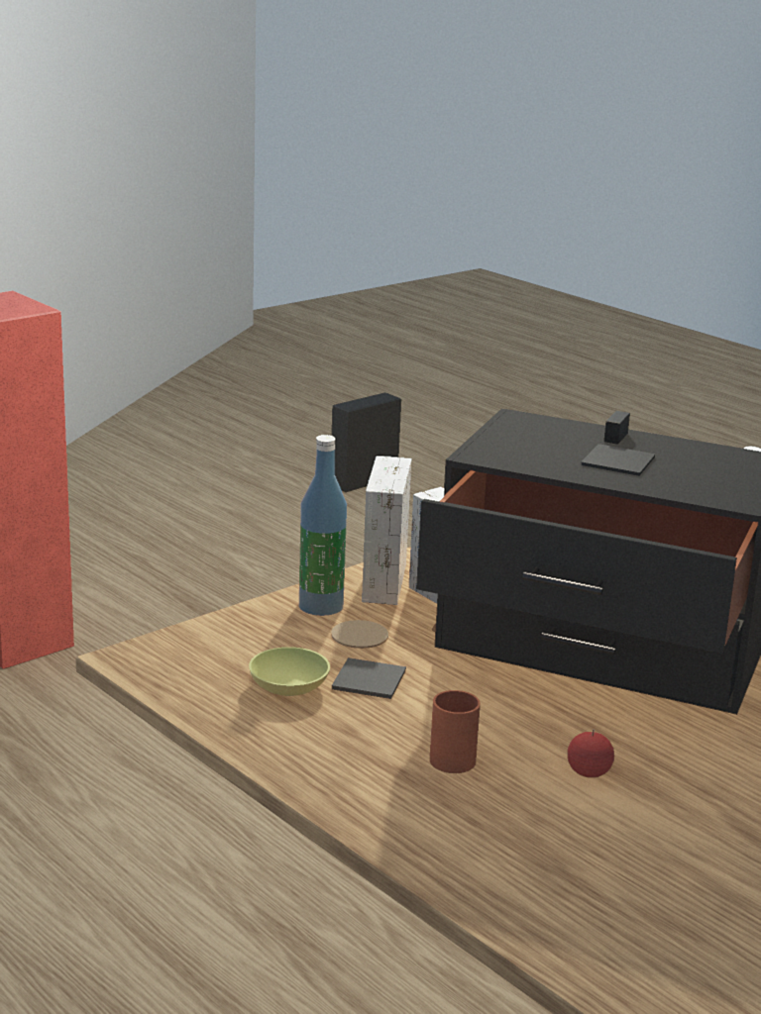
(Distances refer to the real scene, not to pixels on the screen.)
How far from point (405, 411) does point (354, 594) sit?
386.7cm

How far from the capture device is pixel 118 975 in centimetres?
316.1

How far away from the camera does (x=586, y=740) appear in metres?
2.145

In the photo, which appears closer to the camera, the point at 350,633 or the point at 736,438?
the point at 350,633

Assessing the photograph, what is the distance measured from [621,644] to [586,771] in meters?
0.285

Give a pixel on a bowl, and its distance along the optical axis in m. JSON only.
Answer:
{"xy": [289, 670], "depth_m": 2.403}

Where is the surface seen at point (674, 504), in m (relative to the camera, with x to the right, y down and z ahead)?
(0.427, -0.004, 2.267)

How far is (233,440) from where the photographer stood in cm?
609.8

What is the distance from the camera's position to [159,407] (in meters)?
6.424

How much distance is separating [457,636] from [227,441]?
371.5 centimetres

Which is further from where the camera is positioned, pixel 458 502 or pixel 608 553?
pixel 458 502

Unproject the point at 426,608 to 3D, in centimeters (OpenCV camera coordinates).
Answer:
(7.8, 17.2, 263.9)

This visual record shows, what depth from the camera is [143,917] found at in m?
3.338

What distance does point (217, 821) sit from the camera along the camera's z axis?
3682 mm

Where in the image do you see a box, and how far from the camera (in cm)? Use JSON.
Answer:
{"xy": [385, 530], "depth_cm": 259.6}

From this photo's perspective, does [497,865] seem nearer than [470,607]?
Yes

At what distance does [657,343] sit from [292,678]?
553.2 cm

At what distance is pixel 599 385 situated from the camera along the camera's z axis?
22.757 feet

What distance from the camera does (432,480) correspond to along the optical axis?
227.58 inches
